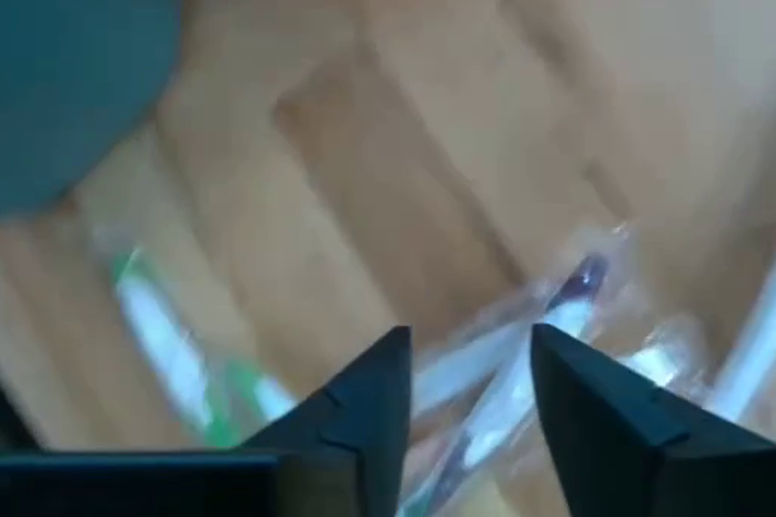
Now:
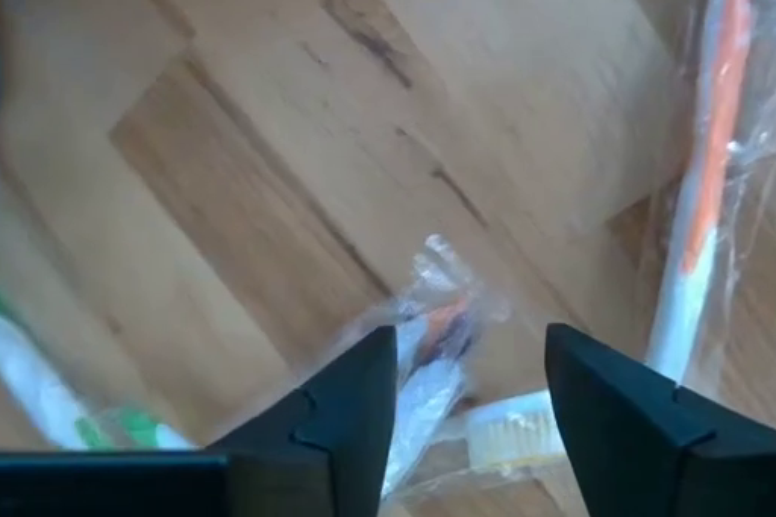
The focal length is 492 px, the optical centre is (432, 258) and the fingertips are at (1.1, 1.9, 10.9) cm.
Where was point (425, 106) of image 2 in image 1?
[587, 104]
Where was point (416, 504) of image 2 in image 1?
[505, 481]
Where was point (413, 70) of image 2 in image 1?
[580, 70]
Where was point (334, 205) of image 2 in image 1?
[481, 189]
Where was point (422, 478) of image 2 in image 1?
[510, 456]
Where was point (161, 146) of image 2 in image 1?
[316, 123]
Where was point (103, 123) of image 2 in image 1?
[265, 99]
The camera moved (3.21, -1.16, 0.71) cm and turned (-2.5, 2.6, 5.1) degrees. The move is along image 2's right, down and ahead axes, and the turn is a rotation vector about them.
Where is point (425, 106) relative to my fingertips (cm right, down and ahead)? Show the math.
Same point in image 1: (587, 104)
Lens distortion: small
With the camera's turn undone = (587, 104) rotated by (2.5, -2.6, -5.1) degrees = (550, 70)
Disparity in x = 550 − 425 = 125 px
Pixels from centre = 550 − 432 = 118 px
Depth = (focal length × move right − pixels from centre × move ahead) ÷ disparity = (492 × 3.21 − 118 × 0.71) ÷ 125 = (1579.32 − 83.78) ÷ 125 = 1495.54 ÷ 125 = 12.0 cm
Right of the camera = (x − centre x) × depth ÷ focal length = (425 − 432) × 12.0 ÷ 492 = -0.2 cm
Down from the camera = (y − centre y) × depth ÷ focal length = (106 − 258) × 12.0 ÷ 492 = -3.7 cm
Offset = (right, down, depth) − fingertips = (-0.2, -3.7, 12.0) − (1.1, 1.9, 10.9) = (-1.3, -5.6, 1.1) cm
Would the fingertips close on that exact spot? no
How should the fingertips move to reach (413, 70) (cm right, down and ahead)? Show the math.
Same point in image 1: (580, 70)
Lens distortion: small
With the camera's turn undone = (580, 70) rotated by (2.5, -2.6, -5.1) degrees = (540, 36)
Disparity in x = 540 − 413 = 127 px
Pixels from centre = 540 − 432 = 108 px
Depth = (focal length × move right − pixels from centre × move ahead) ÷ disparity = (492 × 3.21 − 108 × 0.71) ÷ 127 = (1579.32 − 76.68) ÷ 127 = 1502.64 ÷ 127 = 11.8 cm
Right of the camera = (x − centre x) × depth ÷ focal length = (413 − 432) × 11.8 ÷ 492 = -0.5 cm
Down from the camera = (y − centre y) × depth ÷ focal length = (70 − 258) × 11.8 ÷ 492 = -4.5 cm
Offset = (right, down, depth) − fingertips = (-0.5, -4.5, 11.8) − (1.1, 1.9, 10.9) = (-1.6, -6.4, 0.9) cm
Would the fingertips close on that exact spot? no
